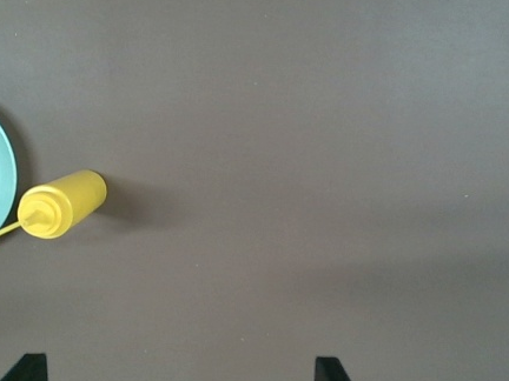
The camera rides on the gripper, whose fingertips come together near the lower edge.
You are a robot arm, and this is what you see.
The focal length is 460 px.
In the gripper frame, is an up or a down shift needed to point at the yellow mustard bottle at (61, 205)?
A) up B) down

A)

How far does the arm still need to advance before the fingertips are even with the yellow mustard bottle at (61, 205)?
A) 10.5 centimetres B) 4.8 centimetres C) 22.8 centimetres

C)

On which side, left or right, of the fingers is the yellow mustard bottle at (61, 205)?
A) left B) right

A)

